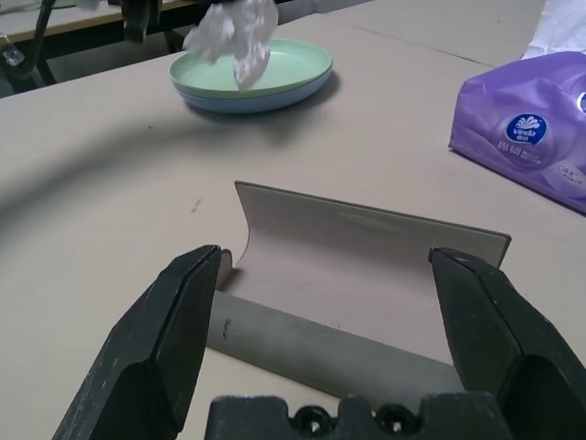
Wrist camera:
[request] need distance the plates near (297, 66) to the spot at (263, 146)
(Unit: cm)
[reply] 18.3 centimetres
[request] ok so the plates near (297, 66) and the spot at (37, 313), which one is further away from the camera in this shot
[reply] the plates near (297, 66)
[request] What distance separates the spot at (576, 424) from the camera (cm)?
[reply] 6.7 centimetres
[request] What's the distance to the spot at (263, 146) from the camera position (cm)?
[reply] 38.2 centimetres
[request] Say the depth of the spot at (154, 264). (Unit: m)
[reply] 0.266 metres
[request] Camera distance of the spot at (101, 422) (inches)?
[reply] 2.5 inches
